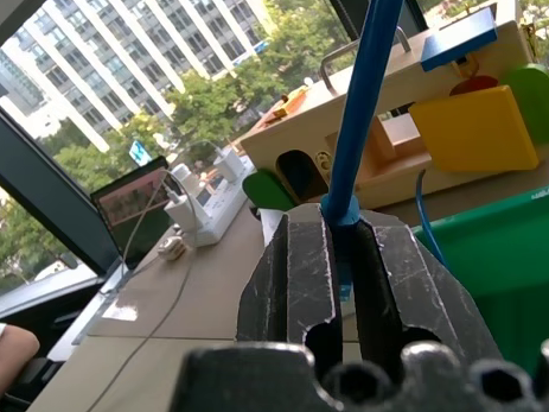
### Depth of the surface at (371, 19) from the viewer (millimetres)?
approximately 74 mm

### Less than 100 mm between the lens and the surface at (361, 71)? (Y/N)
Y

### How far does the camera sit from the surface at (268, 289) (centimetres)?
approximately 7.1 cm

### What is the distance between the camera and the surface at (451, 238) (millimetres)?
approximately 347 mm

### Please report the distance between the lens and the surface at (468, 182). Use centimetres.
approximately 45.6 cm

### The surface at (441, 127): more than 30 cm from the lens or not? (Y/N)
Y

